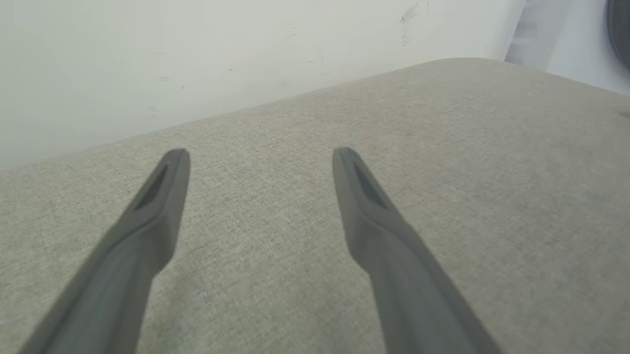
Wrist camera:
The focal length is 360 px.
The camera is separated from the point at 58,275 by 14cm.
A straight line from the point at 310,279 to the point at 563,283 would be 11cm long.
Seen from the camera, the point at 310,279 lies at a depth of 16cm.
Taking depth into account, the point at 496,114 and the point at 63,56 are 40cm apart.
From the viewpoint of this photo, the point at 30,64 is 29cm away.
